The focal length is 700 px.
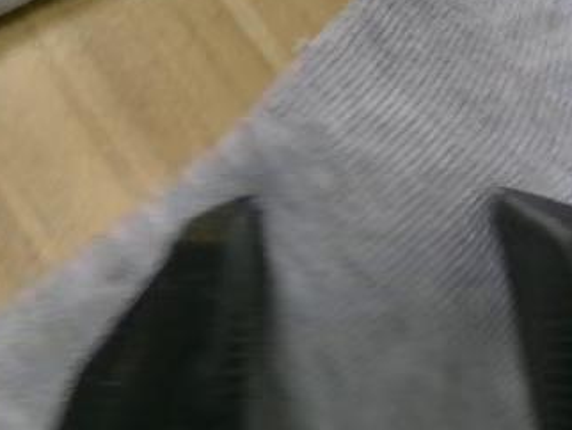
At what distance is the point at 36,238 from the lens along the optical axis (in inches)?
4.07

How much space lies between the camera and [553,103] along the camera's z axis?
0.356ft

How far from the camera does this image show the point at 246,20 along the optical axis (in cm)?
11.1

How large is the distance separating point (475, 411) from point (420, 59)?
0.053m

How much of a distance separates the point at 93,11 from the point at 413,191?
0.060 m

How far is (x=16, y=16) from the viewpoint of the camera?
0.369ft

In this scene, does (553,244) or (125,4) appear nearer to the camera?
(553,244)

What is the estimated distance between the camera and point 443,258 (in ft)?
0.336

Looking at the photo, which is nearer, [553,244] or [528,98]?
[553,244]

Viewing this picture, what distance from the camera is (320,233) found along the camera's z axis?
0.103 metres

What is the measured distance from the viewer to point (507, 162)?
106mm

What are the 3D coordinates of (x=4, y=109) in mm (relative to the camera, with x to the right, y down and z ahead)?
(-44, -17, 108)

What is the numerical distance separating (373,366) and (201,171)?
38mm

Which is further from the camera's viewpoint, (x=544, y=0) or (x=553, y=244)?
(x=544, y=0)

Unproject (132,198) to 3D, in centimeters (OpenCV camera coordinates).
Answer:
(-2.3, -0.3, 10.4)

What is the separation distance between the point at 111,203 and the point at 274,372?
3.6 centimetres

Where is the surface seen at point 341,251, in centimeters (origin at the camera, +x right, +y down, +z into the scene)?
(0.8, 0.5, 10.3)

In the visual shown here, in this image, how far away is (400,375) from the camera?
3.85 inches

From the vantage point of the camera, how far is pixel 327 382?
94mm
